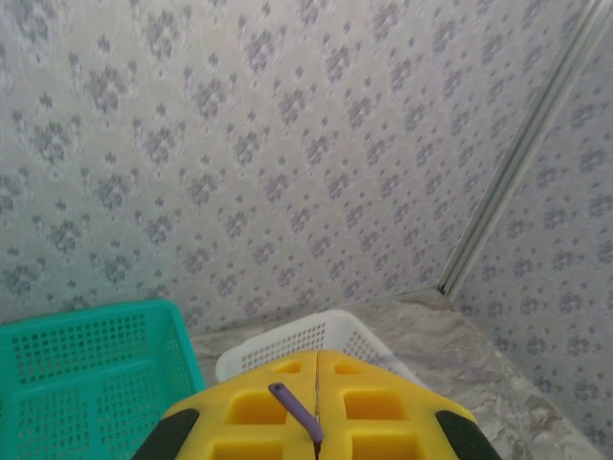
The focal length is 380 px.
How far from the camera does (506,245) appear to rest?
33.97 inches

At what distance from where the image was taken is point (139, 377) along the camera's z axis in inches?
23.02

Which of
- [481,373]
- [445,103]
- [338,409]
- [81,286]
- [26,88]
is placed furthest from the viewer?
[481,373]

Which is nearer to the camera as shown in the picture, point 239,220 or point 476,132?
point 239,220

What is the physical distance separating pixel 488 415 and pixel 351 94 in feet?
1.997

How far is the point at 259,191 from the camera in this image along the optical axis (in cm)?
58.5

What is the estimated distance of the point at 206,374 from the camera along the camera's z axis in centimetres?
62.3

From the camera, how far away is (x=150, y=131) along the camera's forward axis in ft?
1.520

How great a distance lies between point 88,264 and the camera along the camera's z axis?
1.725ft

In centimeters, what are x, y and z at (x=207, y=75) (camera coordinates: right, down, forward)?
(-12.7, -19.0, 45.6)

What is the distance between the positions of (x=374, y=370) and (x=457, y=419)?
0.066ft

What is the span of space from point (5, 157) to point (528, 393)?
0.929 m

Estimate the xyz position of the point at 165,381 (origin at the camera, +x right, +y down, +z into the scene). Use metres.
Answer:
(-0.225, 0.233, 0.575)

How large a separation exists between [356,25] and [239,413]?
53.8 cm

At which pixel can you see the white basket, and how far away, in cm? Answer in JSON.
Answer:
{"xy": [302, 337], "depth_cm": 62.6}

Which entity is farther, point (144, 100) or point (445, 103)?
point (445, 103)

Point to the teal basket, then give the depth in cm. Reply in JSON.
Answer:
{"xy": [66, 379], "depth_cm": 55.1}

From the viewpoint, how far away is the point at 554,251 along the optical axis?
77.1cm

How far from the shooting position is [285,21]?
461 millimetres
